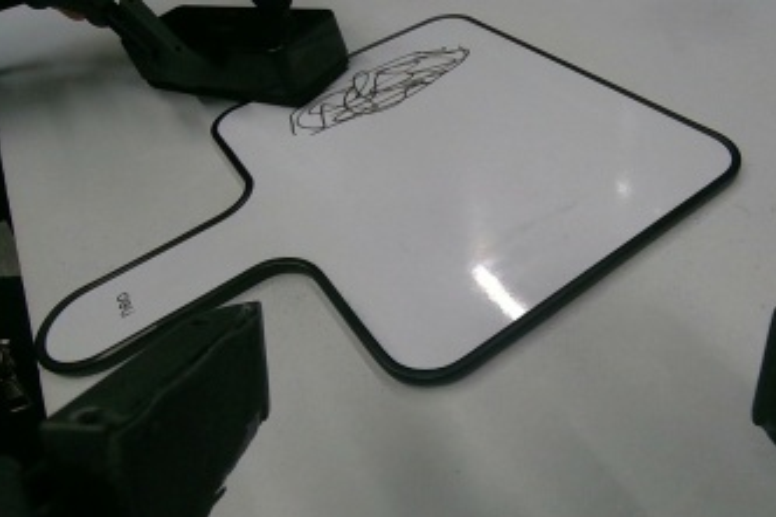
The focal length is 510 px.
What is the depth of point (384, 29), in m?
0.31
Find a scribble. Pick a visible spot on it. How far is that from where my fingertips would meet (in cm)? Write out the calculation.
Where the fingertips would meet: at (497, 310), depth ≈ 11.2 cm
Scribble: at (386, 85), depth ≈ 26.5 cm
Forward = object depth − fingertip depth = 26.5 − 11.2 = 15.3 cm
Right of the fingertips ≈ -4.6 cm
Down from the fingertips ≈ -10.8 cm
Straight-line distance = √(forward² + right² + down²) = √(15.3² + (-4.6)² + (-10.8)²) = 19.3 cm
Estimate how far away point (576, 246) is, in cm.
17.9
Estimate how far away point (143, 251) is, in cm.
21.1
